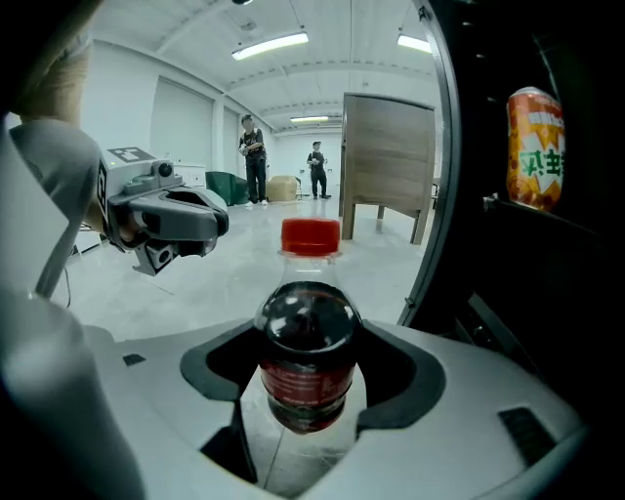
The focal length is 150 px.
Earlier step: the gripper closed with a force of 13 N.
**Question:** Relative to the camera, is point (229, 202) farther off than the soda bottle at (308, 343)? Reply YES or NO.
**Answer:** YES

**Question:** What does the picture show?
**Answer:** A robot's gripper is holding a bottle of dark drink beside a dark shelf in a bright white room.

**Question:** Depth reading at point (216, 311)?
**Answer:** about 29.4 cm

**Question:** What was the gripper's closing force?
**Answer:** The gripper closed with a force of 13 N.

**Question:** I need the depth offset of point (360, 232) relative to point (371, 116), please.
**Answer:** about 38.3 cm

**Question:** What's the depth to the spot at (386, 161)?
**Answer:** about 61.0 cm

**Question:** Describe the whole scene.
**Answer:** A gripper holds a small bottle of dark liquid in the foreground, with another robot gripper to the left and an orange can on a dark shelf to the right. Behind them is a bright room with a pale floor, a wooden piece of furniture and two people standing in dark clothes.

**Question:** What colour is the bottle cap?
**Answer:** The bottle cap is red.

